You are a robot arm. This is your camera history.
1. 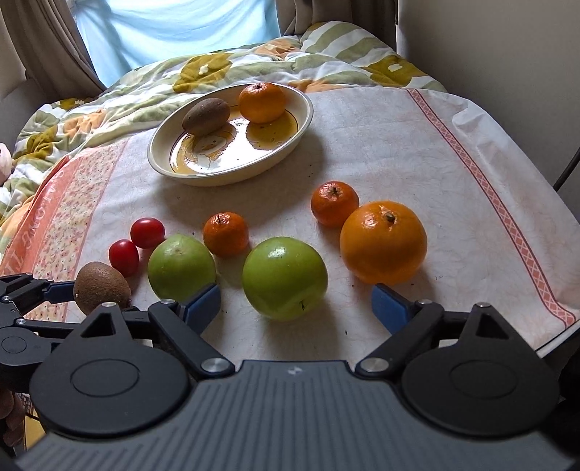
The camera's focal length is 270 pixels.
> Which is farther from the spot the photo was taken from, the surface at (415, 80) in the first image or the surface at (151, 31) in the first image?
surface at (151, 31) in the first image
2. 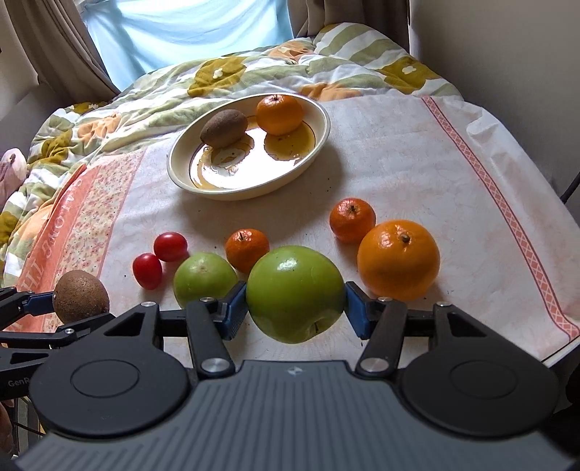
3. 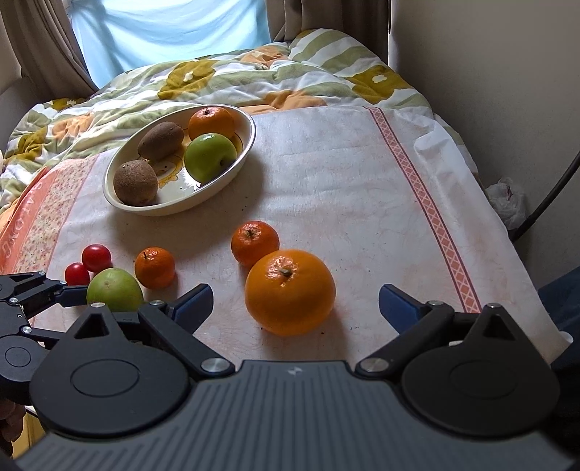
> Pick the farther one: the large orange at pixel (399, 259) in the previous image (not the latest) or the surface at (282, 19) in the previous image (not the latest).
surface at (282, 19) in the previous image (not the latest)
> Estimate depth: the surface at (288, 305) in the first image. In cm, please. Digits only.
11.4
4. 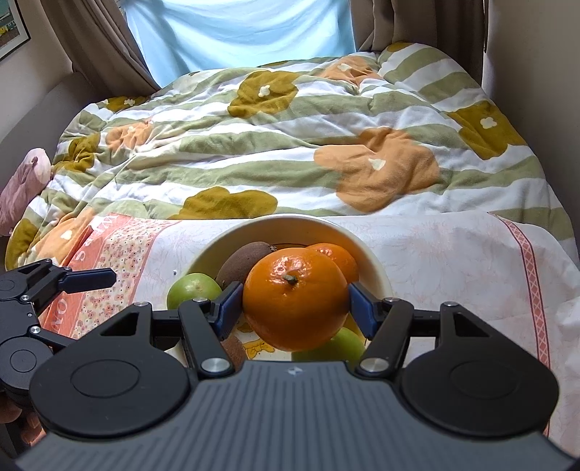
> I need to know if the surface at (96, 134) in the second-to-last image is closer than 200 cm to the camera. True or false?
true
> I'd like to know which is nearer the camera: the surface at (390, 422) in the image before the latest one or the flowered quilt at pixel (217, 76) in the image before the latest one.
surface at (390, 422) in the image before the latest one
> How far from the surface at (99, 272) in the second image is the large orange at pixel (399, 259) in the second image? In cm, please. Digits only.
30.8
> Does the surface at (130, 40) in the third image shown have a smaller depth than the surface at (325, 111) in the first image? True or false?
false
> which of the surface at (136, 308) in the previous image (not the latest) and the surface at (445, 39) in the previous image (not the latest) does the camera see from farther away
surface at (445, 39) in the previous image (not the latest)
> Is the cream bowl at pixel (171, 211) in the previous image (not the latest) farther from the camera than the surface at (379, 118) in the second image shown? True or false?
false
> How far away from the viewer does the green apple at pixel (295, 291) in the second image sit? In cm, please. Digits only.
11.0
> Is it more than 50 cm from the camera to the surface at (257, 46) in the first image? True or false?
true
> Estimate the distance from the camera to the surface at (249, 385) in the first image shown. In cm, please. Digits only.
5.0
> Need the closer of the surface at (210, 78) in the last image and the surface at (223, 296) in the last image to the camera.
surface at (223, 296) in the last image
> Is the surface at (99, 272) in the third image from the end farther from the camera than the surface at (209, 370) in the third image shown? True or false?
true
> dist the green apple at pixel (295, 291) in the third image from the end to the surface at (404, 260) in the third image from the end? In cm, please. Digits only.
8.6
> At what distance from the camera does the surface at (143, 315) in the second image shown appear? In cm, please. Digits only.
7.9
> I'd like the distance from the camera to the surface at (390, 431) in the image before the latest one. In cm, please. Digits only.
3.6
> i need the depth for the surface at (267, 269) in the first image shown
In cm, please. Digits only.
11.8
